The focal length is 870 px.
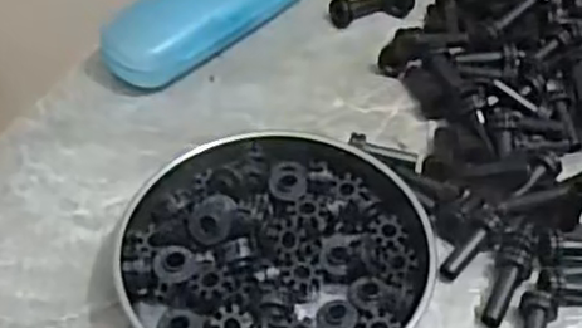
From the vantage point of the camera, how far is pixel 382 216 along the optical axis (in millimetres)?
430

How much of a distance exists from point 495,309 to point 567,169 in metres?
0.11

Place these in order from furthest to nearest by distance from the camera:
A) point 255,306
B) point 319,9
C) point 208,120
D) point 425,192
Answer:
point 319,9, point 208,120, point 425,192, point 255,306

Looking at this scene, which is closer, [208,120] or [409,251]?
[409,251]

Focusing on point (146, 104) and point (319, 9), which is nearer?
point (146, 104)

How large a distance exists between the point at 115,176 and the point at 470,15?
0.805ft

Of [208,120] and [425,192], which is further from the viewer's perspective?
[208,120]

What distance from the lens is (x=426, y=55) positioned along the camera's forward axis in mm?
518

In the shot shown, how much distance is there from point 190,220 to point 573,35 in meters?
0.28

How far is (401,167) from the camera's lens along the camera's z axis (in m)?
0.46

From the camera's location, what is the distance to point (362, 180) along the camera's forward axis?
447 mm

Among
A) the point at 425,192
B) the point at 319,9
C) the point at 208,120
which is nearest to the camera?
the point at 425,192

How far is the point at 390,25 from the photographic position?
22.08 inches

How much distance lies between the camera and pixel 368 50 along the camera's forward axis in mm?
542

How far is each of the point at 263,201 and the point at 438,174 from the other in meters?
0.10

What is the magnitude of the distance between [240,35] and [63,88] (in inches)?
4.28

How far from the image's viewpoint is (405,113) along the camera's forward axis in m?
0.50

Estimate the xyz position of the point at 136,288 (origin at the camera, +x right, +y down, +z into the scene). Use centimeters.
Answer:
(-6.6, 5.4, 39.1)

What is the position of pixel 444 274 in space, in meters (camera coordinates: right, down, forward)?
(0.073, 0.053, 0.416)

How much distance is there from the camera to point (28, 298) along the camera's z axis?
1.346ft

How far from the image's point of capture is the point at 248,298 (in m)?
0.39

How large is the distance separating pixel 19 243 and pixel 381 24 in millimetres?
259

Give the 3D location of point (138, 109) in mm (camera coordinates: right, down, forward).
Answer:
(-84, -30, 499)
